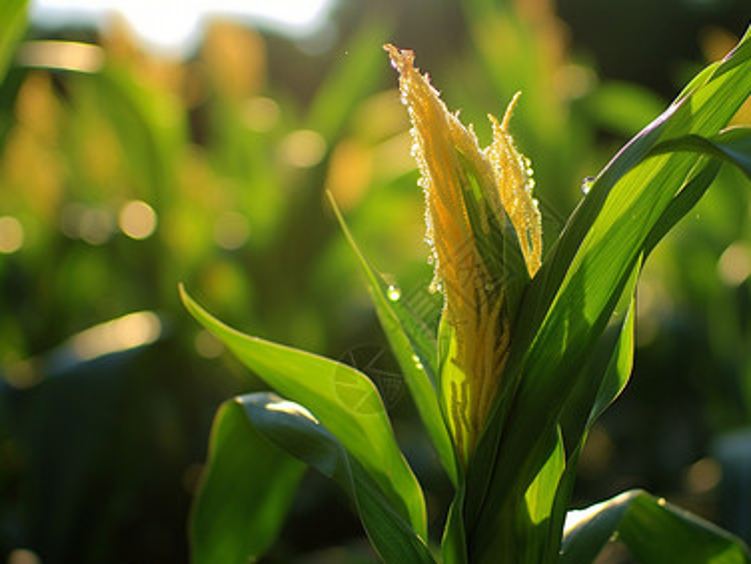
Find the true width of the green leaf at 410,355. Use a full sentence.
Answer: The width across the green leaf at 410,355 works out to 0.8 inches.
Find the true width of the yellow corn tassel at 472,243. Use a full sentence.
Answer: The width across the yellow corn tassel at 472,243 works out to 1.8 inches.
From end to end, how long is the yellow corn tassel at 472,243? Use a full sentence.
Answer: Along its longest axis, the yellow corn tassel at 472,243 measures 7.0 inches.
